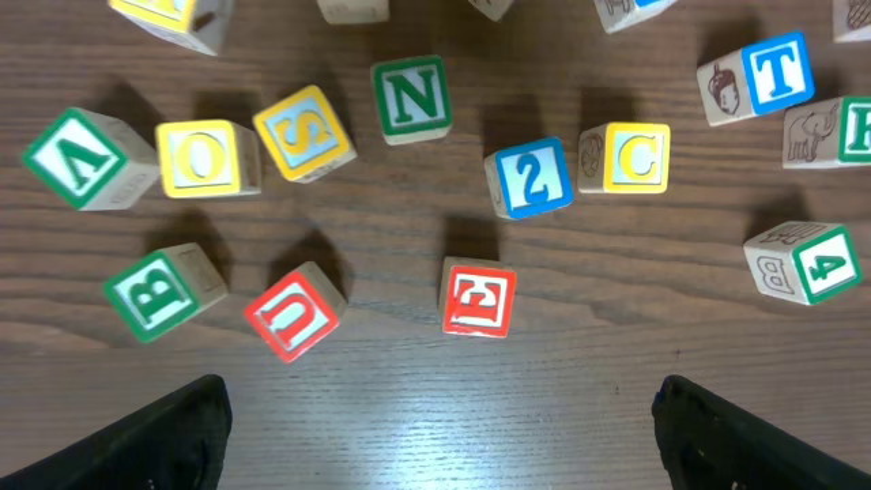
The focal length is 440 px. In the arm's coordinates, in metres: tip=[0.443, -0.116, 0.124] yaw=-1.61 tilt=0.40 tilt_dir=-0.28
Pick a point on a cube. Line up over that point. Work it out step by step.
Cube: at (803, 257)
Going straight down, the gripper lands at: (410, 296)
Error right in the picture ≈ 0.181 m
Error up in the picture ≈ 0.022 m
Picture right, in the arm's axes = (cos(yaw), sin(yaw)) = (cos(-1.61), sin(-1.61)) = (-0.039, -0.999)
Picture up, in the arm's axes = (-sin(yaw), cos(yaw)) = (0.999, -0.039)
Move = error right × picture right + error up × picture up = 0.181 × (-0.039, -0.999) + 0.022 × (0.999, -0.039) = (0.015, -0.182) m
Goal = tip + move = (0.443, -0.116) + (0.015, -0.182) = (0.458, -0.298) m
Length of the move = √(0.015² + (-0.182)²) = 0.183 m
Lined up before the move (within 0.02 m)? 0.183 ≥ 0.02, so no
